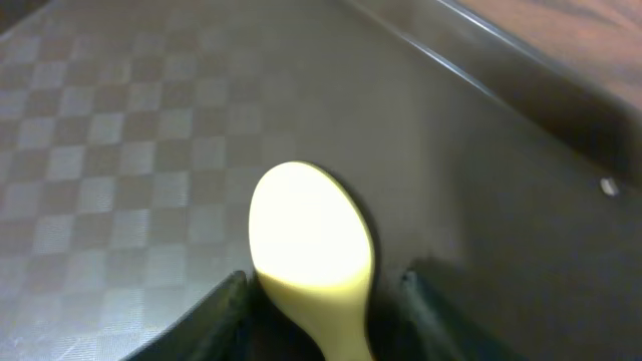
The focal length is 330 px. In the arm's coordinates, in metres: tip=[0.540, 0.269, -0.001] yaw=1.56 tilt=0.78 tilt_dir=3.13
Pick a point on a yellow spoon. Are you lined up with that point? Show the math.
Yellow spoon: pixel (311, 241)
Going straight down, the gripper lands at: (317, 298)
Offset right in the picture: about -0.001 m
Offset up in the picture: about 0.016 m
Picture right, in the arm's axes = (cos(yaw), sin(yaw)) = (cos(1.56), sin(1.56)) = (0.011, 1.000)
Picture up, in the arm's axes = (-sin(yaw), cos(yaw)) = (-1.000, 0.011)
Move = offset right * picture right + offset up * picture up = -0.001 * (0.011, 1.000) + 0.016 * (-1.000, 0.011) = (-0.016, -0.001) m
Goal = tip + move = (0.540, 0.269) + (-0.016, -0.001) = (0.524, 0.268) m
Length of the move = sqrt((-0.016)^2 + (-0.001)^2) = 0.016 m
Lined up (within 0.02 m)? 0.016 < 0.02, so yes
